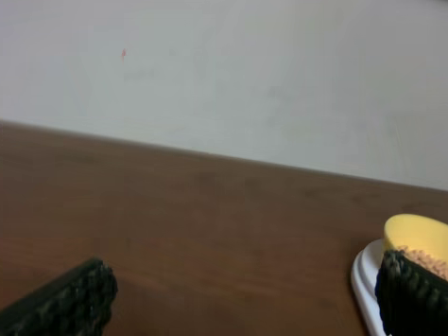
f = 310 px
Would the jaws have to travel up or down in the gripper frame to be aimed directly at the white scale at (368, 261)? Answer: down
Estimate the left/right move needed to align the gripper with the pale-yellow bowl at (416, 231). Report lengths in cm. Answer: 20.8 cm to the right
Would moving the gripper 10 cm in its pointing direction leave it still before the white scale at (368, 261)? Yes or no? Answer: yes
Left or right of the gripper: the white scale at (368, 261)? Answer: right
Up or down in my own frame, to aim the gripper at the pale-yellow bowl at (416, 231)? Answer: down
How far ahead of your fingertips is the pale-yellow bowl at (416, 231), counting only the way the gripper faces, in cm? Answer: 23.1 cm
